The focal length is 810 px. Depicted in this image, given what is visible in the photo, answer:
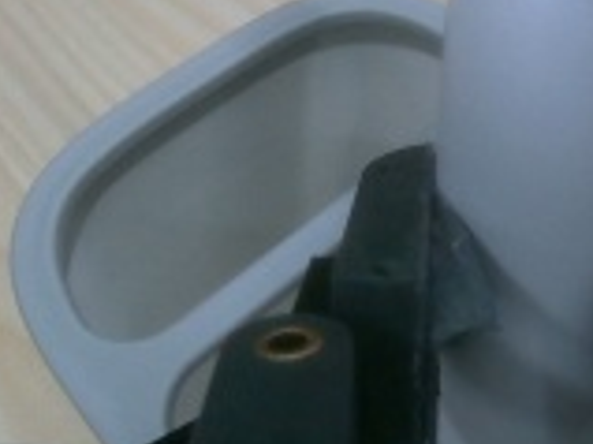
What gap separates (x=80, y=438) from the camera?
222 millimetres

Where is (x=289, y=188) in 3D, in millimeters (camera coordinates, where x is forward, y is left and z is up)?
(147, 1, 6)

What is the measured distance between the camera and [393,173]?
0.304ft

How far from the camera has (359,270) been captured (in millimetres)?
75

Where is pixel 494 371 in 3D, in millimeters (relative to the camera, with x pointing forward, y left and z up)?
(91, -23, -17)

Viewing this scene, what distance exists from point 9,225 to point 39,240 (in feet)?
0.479

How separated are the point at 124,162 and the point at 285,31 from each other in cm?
3.2

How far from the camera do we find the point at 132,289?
0.419ft

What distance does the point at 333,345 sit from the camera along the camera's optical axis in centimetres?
7.1

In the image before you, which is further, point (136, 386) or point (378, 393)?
point (136, 386)

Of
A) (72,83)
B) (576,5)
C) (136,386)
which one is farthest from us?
(72,83)

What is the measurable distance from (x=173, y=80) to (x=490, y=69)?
0.204 feet

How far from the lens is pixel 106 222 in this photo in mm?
125

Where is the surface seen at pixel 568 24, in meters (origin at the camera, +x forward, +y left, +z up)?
(0.074, -0.026, 0.019)

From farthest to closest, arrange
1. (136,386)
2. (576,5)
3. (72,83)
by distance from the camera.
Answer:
(72,83) > (136,386) > (576,5)

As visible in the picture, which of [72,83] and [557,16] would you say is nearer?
[557,16]

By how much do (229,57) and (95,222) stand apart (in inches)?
1.24

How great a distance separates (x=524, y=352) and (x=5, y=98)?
22.7 cm

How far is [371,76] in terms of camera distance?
0.139 m

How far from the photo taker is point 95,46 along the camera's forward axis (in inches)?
11.09

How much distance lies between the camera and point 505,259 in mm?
86

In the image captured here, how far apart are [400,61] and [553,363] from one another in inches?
2.57

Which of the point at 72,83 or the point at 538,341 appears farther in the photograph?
the point at 72,83
